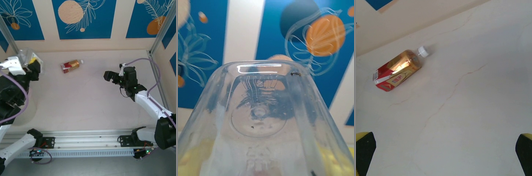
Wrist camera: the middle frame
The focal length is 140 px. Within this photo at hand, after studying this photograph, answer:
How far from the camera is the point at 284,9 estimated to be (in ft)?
1.703

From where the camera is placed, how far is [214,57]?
0.565 m

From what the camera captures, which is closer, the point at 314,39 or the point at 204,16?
the point at 204,16

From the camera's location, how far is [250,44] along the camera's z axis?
0.559 metres

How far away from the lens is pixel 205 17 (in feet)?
1.640

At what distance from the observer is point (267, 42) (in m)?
0.563

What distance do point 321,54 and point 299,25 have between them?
15.5cm

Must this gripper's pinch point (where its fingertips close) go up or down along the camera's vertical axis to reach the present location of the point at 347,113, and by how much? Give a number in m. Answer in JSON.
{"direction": "down", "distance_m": 0.100}

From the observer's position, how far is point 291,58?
0.605 m

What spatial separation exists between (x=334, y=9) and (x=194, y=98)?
2.198 feet

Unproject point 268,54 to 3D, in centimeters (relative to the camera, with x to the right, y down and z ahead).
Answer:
(1.1, -13.4, 58.6)

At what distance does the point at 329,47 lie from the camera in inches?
23.78

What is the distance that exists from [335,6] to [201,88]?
0.616 metres

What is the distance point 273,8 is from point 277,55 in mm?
170

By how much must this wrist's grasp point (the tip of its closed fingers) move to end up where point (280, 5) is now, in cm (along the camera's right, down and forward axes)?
(5.5, -32.9, 41.9)

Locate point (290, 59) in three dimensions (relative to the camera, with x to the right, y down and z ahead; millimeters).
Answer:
(101, -119, 605)

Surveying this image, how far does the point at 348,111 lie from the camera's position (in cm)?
76.0

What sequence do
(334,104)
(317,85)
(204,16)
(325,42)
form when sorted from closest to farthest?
(204,16), (325,42), (317,85), (334,104)

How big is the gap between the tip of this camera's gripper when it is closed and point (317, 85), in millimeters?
628

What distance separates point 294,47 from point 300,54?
4.2 centimetres

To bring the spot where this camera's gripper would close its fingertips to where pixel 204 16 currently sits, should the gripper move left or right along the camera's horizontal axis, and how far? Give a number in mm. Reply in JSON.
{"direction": "left", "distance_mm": 216}

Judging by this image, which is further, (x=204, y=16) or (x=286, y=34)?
(x=286, y=34)

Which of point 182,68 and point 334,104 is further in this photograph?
point 334,104

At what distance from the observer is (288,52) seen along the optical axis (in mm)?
592

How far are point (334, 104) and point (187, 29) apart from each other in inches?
28.52

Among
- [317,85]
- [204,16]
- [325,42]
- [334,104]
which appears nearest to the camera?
[204,16]

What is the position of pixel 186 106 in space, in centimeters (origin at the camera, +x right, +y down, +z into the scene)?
(-36.5, 8.5, 64.0)
